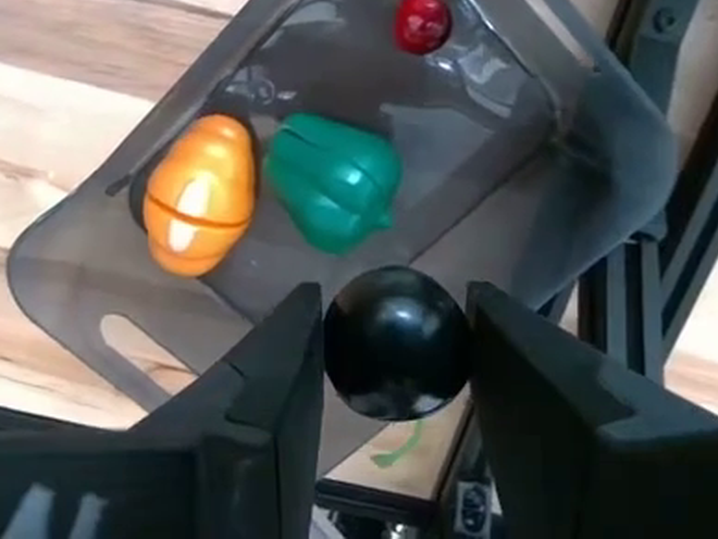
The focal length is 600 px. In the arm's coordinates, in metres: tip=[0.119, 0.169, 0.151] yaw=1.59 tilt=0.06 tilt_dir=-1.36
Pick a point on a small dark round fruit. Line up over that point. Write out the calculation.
Small dark round fruit: pixel (396, 325)
Going straight down, the gripper lands at: (403, 308)
Offset right in the picture ≈ -0.002 m
Offset up in the picture ≈ 0.007 m (measured parallel to the ground, though from here the point appears below the landing spot)
Picture right, in the arm's axes = (cos(yaw), sin(yaw)) = (cos(1.59), sin(1.59)) = (-0.019, 1.000)
Picture up, in the arm's axes = (-sin(yaw), cos(yaw)) = (-1.000, -0.019)
Move = offset right * picture right + offset up * picture up = -0.002 * (-0.019, 1.000) + 0.007 * (-1.000, -0.019) = (-0.007, -0.002) m
Goal = tip + move = (0.119, 0.169) + (-0.007, -0.002) = (0.112, 0.167) m
Length of the move = sqrt((-0.007)^2 + (-0.002)^2) = 0.007 m
Lined up already (within 0.02 m)? 0.007 < 0.02, so yes
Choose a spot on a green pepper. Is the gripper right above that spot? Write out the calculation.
Green pepper: pixel (330, 162)
Going straight down, the gripper lands at: (403, 308)
Offset right in the picture ≈ -0.023 m
Offset up in the picture ≈ -0.010 m (measured parallel to the ground, though from here the point appears above the landing spot)
Picture right, in the arm's axes = (cos(yaw), sin(yaw)) = (cos(1.59), sin(1.59)) = (-0.019, 1.000)
Picture up, in the arm's axes = (-sin(yaw), cos(yaw)) = (-1.000, -0.019)
Move = offset right * picture right + offset up * picture up = -0.023 * (-0.019, 1.000) + (-0.010) * (-1.000, -0.019) = (0.010, -0.023) m
Goal = tip + move = (0.119, 0.169) + (0.010, -0.023) = (0.129, 0.146) m
Length of the move = sqrt(0.010^2 + (-0.023)^2) = 0.025 m
Lined up (within 0.02 m)? 0.025 >= 0.02, so no
